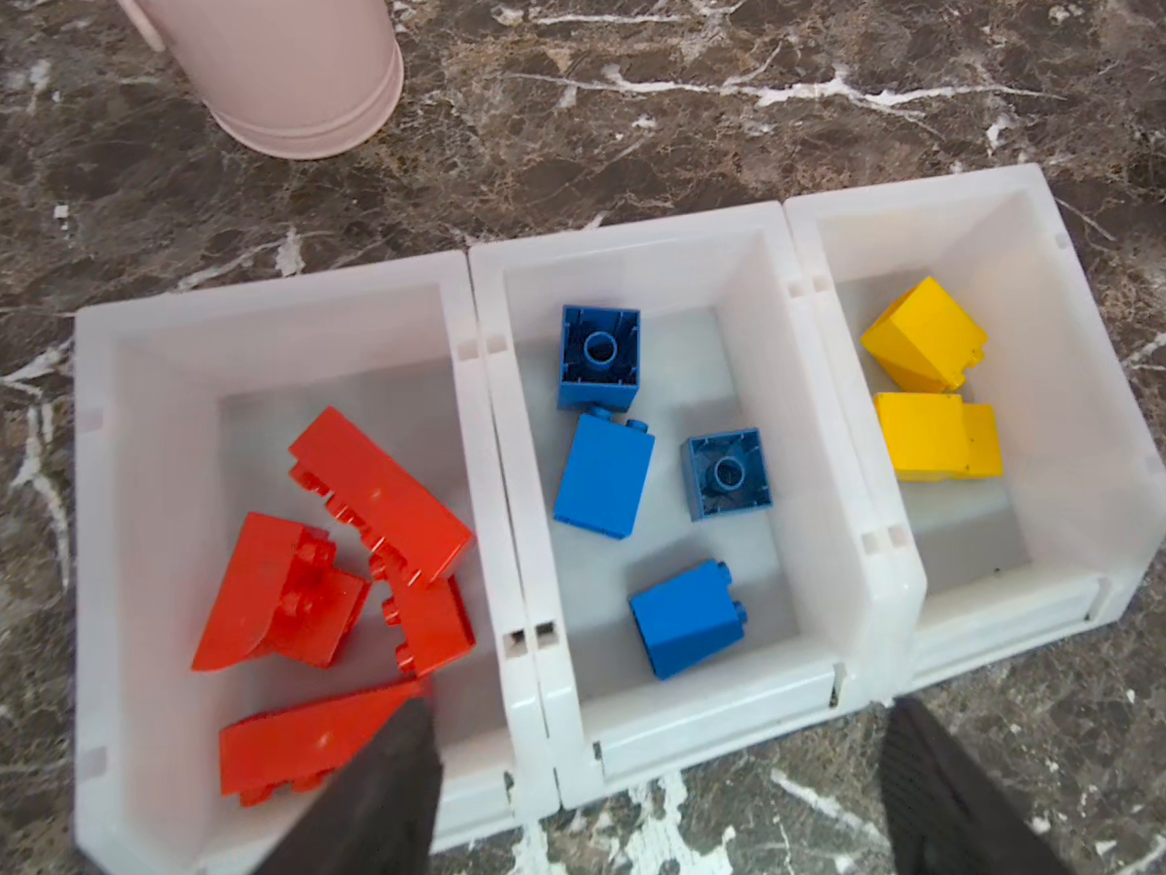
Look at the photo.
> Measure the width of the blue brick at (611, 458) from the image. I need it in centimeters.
3.1 centimeters
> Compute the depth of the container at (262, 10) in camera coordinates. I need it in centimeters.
24.7 centimeters
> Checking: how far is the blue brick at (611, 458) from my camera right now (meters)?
0.268 meters
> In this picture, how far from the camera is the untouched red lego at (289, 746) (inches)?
8.9 inches
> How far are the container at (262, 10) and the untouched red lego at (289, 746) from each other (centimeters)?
24.0 centimeters
